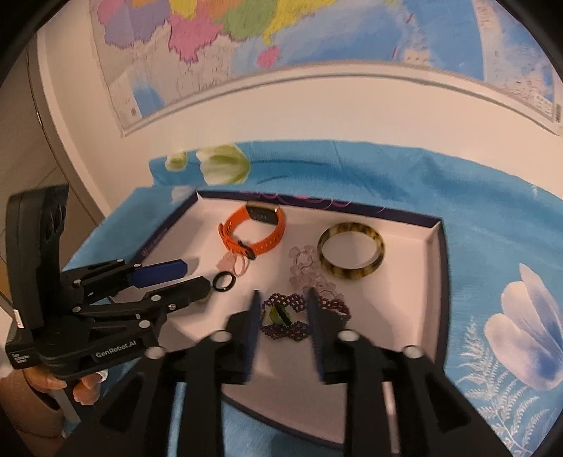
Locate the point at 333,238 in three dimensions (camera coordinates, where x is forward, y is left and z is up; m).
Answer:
(0.202, -0.049, 0.005)

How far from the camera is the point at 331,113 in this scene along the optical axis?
0.24 meters

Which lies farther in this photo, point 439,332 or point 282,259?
point 282,259

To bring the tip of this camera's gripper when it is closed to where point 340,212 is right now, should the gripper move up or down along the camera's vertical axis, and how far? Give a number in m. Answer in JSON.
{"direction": "up", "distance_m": 0.067}

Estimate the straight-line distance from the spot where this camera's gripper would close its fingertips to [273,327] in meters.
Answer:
0.04

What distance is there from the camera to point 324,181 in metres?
0.28

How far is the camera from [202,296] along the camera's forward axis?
0.16 m

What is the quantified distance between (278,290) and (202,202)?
17.9 cm

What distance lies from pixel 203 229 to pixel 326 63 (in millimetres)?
260

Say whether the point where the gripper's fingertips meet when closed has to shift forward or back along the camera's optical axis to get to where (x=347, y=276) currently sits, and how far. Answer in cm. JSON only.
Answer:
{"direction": "forward", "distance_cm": 3.8}

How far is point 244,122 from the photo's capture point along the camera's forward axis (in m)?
0.30

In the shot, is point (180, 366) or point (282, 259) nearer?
point (180, 366)

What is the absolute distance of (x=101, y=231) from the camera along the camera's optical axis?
0.34m

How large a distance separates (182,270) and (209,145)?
276 millimetres

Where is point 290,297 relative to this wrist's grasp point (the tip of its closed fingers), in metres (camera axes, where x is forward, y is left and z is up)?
(0.033, -0.005, -0.005)

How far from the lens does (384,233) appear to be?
189 mm

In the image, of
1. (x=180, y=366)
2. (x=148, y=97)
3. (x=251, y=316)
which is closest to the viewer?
(x=180, y=366)

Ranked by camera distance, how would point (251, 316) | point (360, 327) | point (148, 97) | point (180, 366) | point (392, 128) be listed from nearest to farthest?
point (180, 366) < point (251, 316) < point (360, 327) < point (392, 128) < point (148, 97)

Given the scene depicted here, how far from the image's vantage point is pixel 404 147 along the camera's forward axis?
22.5 centimetres

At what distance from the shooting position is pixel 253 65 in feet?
0.73

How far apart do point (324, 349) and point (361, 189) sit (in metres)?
0.24

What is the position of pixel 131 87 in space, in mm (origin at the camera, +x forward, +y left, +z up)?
(305, 347, 359)

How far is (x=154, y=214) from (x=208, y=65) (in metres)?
0.26

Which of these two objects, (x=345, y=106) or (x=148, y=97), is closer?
(x=345, y=106)

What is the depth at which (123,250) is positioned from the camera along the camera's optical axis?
27.1cm

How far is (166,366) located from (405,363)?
0.09 metres

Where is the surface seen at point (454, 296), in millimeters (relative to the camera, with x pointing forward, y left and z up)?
(133, -142, -44)
